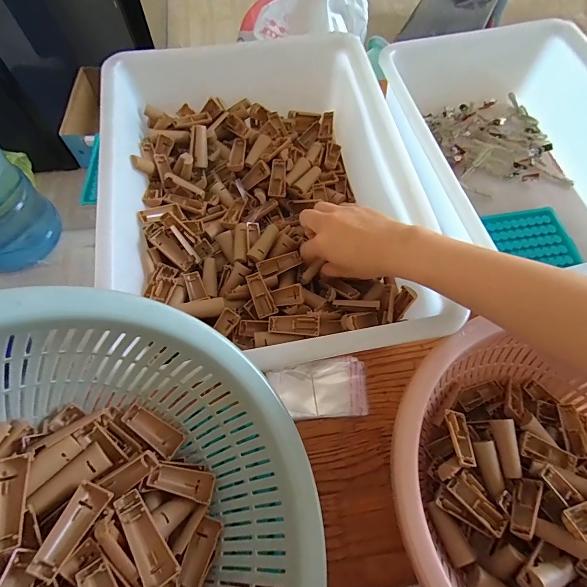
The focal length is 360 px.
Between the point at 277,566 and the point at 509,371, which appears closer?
the point at 277,566

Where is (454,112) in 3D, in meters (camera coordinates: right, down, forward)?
(0.248, -0.278, 0.552)

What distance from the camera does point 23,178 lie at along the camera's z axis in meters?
0.91

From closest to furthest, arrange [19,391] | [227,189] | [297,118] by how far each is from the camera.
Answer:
[19,391]
[227,189]
[297,118]

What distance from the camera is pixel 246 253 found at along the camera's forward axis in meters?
0.41

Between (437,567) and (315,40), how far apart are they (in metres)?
0.57

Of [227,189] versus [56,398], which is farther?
[227,189]

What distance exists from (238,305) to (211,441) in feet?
0.46

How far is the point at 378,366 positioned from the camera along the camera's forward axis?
1.372 feet

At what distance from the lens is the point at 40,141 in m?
1.02

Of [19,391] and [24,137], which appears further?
[24,137]

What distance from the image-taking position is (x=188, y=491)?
0.27m

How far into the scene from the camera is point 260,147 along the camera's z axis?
0.47m

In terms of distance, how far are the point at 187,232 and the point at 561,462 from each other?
1.432 ft

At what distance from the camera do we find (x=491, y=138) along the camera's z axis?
53.5cm

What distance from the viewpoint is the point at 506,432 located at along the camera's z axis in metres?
0.33

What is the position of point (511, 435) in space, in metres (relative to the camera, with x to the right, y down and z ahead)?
(0.201, 0.131, 0.331)

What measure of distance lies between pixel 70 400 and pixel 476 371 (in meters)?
0.38

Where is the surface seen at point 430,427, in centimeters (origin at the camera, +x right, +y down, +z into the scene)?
(14.0, 13.7, 36.5)

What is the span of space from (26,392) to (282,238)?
279mm

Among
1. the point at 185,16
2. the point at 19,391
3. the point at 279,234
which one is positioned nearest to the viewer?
the point at 19,391

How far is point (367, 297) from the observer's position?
0.39 meters

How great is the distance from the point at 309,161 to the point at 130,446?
39.0 cm
